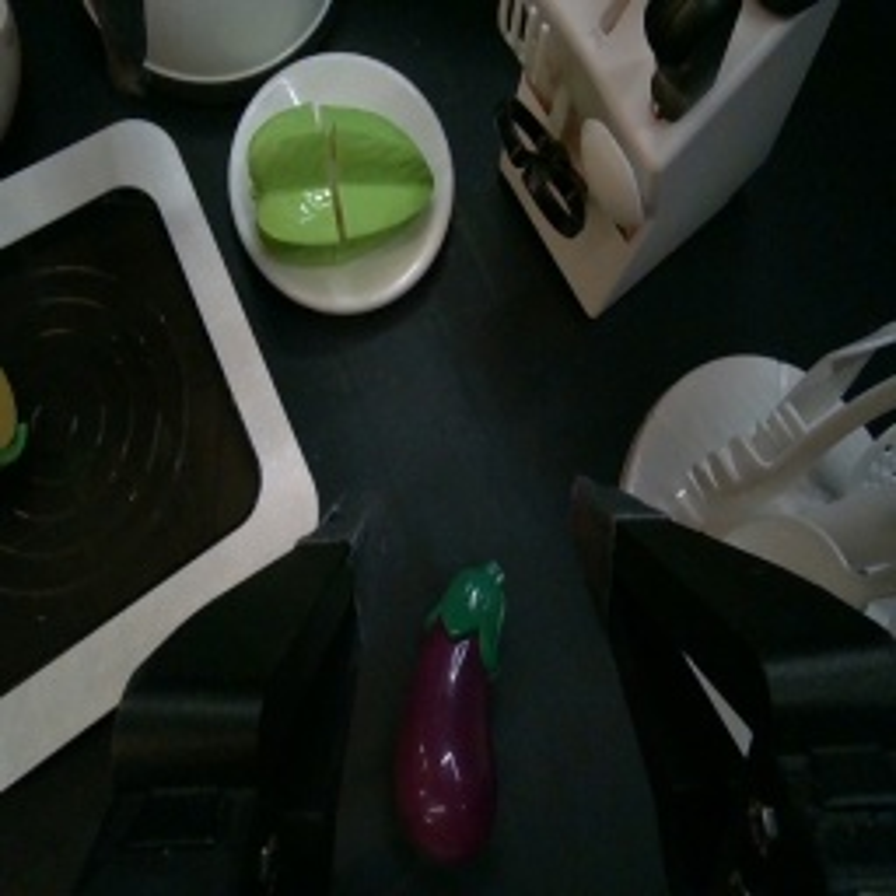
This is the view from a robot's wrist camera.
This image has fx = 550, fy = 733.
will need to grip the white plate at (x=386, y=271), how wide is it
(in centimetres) 9.2 centimetres
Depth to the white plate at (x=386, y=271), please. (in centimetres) 22.3 centimetres
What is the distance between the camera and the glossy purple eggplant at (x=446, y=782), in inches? 6.8 inches
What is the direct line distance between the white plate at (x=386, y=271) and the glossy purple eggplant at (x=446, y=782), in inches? 5.7 inches
